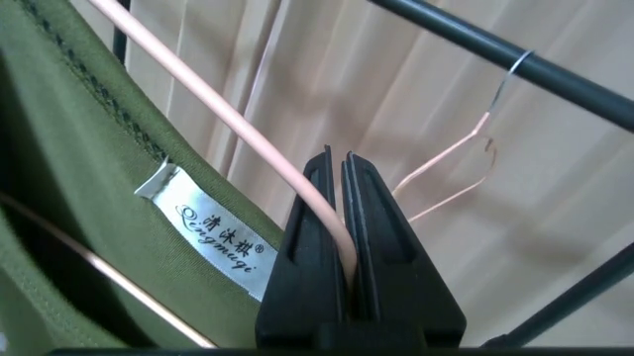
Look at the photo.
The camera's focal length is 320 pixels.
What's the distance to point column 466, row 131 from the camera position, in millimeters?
553 mm
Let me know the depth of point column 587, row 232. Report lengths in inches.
22.2 in
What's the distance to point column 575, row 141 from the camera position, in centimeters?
49.9 cm
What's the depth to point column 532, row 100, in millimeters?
495 mm
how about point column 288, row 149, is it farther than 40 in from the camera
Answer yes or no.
no
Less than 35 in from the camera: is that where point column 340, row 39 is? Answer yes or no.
yes
